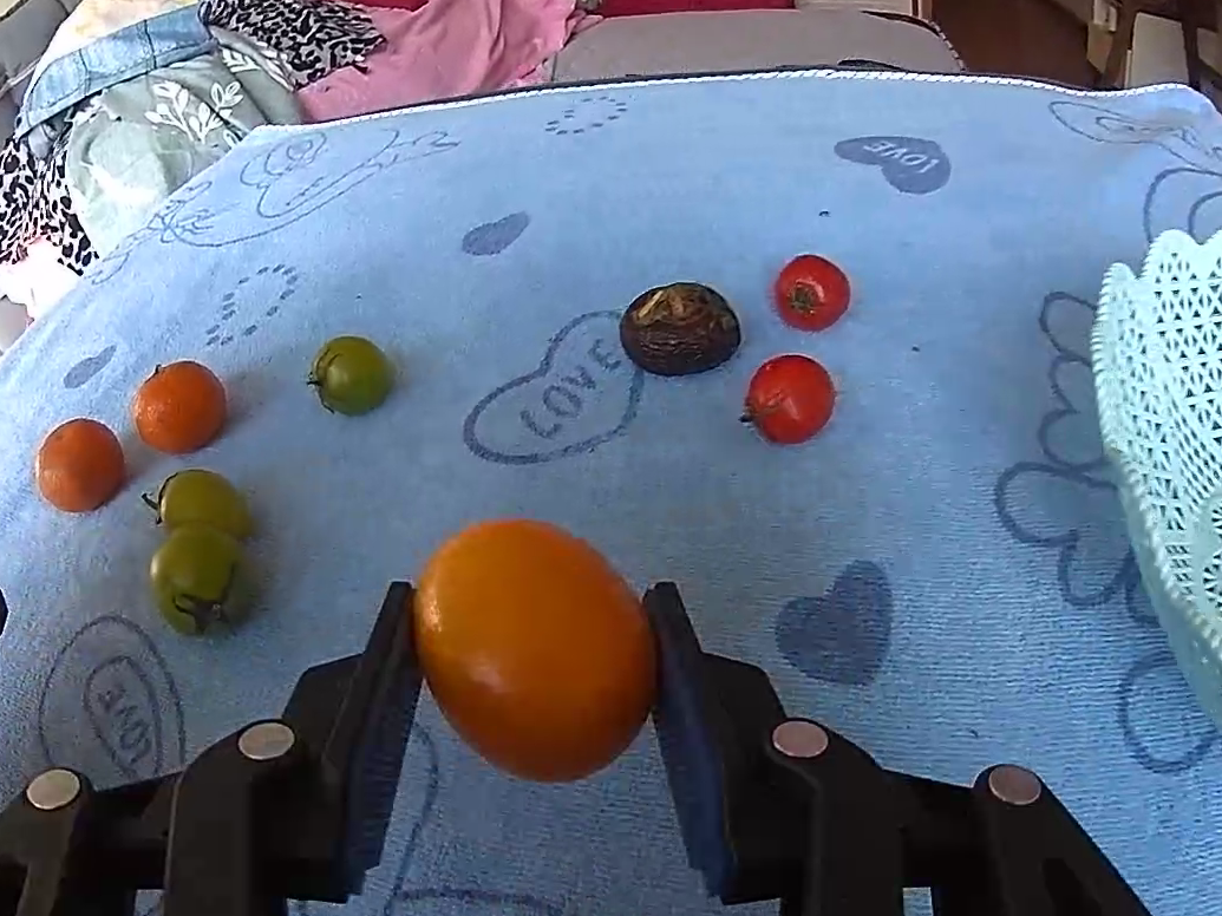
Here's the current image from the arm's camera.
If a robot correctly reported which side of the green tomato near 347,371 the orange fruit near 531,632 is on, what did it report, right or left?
Right
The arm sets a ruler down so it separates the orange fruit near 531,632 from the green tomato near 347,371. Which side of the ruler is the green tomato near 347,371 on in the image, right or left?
Left
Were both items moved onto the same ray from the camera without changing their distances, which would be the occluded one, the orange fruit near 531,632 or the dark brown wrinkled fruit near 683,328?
The dark brown wrinkled fruit
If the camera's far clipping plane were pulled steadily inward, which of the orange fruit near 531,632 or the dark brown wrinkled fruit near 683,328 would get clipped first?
The dark brown wrinkled fruit
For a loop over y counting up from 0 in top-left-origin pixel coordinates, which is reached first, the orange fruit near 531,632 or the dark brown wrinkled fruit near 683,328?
The dark brown wrinkled fruit
